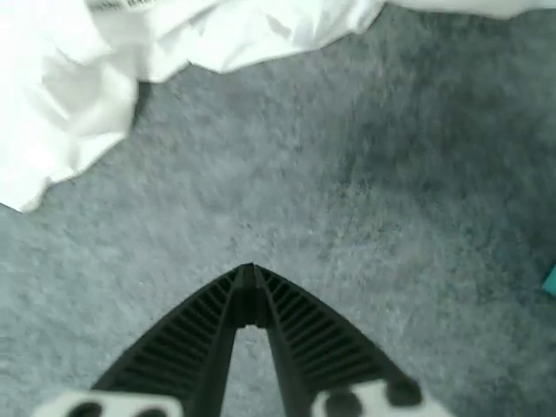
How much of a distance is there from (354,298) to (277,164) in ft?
0.277

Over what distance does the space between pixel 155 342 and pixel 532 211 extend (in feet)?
0.637

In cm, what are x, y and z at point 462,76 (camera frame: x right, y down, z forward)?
(9.2, -6.5, 19.3)

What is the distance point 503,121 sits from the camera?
0.195 metres

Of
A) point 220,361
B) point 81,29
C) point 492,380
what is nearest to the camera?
point 220,361

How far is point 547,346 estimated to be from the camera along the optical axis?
211mm

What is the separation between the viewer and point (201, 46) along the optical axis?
19.2 centimetres

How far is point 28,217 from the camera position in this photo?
8.87 inches

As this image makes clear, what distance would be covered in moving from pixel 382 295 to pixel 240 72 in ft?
0.463

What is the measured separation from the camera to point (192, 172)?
213mm

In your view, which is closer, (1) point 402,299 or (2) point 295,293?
(2) point 295,293

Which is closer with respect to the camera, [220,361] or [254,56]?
[220,361]

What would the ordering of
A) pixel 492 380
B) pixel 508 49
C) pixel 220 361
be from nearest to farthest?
pixel 220 361 → pixel 508 49 → pixel 492 380

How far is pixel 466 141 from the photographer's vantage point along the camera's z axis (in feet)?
0.649

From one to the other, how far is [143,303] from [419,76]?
19.3 centimetres

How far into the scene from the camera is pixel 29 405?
245mm

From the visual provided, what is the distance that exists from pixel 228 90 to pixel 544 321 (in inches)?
8.17

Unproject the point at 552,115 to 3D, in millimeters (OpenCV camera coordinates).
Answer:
(135, -46, 192)

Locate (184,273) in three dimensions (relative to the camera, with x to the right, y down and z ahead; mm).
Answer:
(-52, 36, 222)

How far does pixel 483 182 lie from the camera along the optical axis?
20.0 cm

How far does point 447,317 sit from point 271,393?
10.8 cm

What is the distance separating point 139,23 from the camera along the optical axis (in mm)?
170

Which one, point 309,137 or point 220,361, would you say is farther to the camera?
point 309,137
